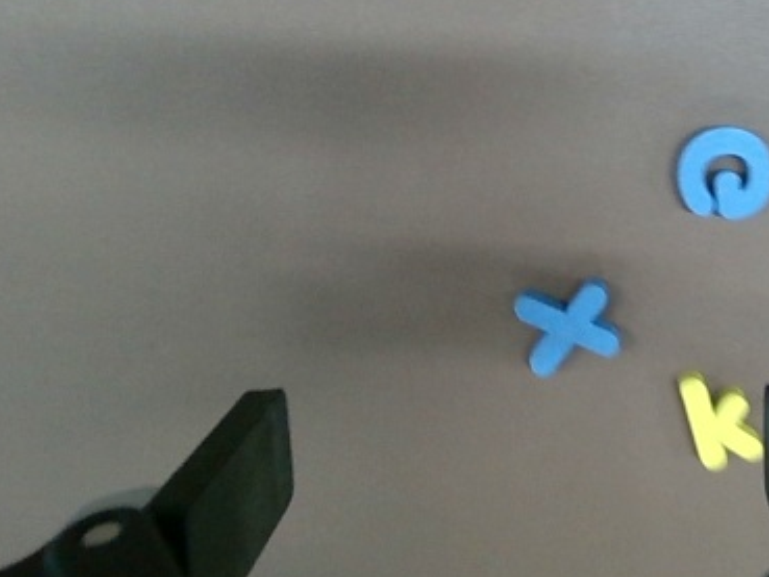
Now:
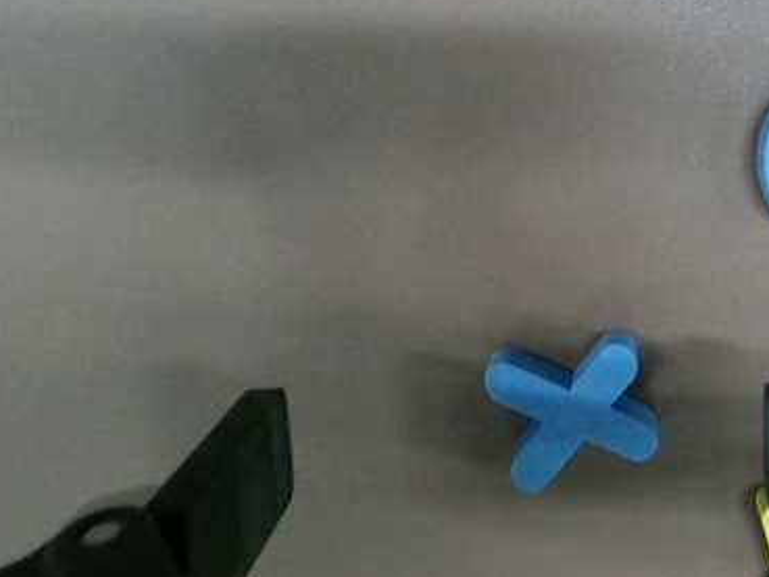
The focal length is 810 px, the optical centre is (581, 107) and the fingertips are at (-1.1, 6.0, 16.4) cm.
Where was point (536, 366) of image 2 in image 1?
[543, 298]
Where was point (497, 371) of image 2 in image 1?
[520, 302]
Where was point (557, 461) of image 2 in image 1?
[558, 356]
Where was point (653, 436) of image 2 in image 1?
[615, 340]
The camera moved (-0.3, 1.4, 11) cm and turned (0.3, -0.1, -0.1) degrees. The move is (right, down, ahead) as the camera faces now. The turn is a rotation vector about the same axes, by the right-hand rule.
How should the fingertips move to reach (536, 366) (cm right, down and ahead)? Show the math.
Same point in image 1: (543, 298)
Lens distortion: small
With the camera's turn undone = (543, 298) rotated by (-0.3, 0.1, 0.1) degrees = (544, 302)
Parallax in y = 302 - 366 = -64 px
Pixels from centre = 302 - 107 = 195 px
Depth = (focal length * move down - pixels from centre * move ahead) / parallax = (810 * 1.4 - 195 * 11) / (-64) = (1134 - 2145) / (-64) = -1011 / (-64) = 15.8 cm
Right of the camera = (x - centre x) * depth / focal length = (536 - 581) * 15.8 / 810 = -0.9 cm
Down from the camera = (y - centre y) * depth / focal length = (366 - 107) * 15.8 / 810 = 5.1 cm
From the fingertips = (right, down, depth) - fingertips = (-0.9, 5.1, 15.8) - (-1.1, 6.0, 16.4) = (0.2, -0.9, -0.6) cm
Would the fingertips close on that exact spot? yes
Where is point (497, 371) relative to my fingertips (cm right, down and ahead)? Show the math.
Same point in image 1: (520, 302)
Lens distortion: small
With the camera's turn undone = (520, 302) rotated by (-0.3, 0.1, 0.1) degrees = (521, 306)
Parallax in y = 306 - 371 = -65 px
Pixels from centre = 306 - 107 = 199 px
Depth = (focal length * move down - pixels from centre * move ahead) / parallax = (810 * 1.4 - 199 * 11) / (-65) = (1134 - 2189) / (-65) = -1055 / (-65) = 16.2 cm
Right of the camera = (x - centre x) * depth / focal length = (497 - 581) * 16.2 / 810 = -1.7 cm
Down from the camera = (y - centre y) * depth / focal length = (371 - 107) * 16.2 / 810 = 5.3 cm
From the fingertips = (right, down, depth) - fingertips = (-1.7, 5.3, 16.2) - (-1.1, 6.0, 16.4) = (-0.6, -0.7, -0.2) cm
Would the fingertips close on that exact spot? yes
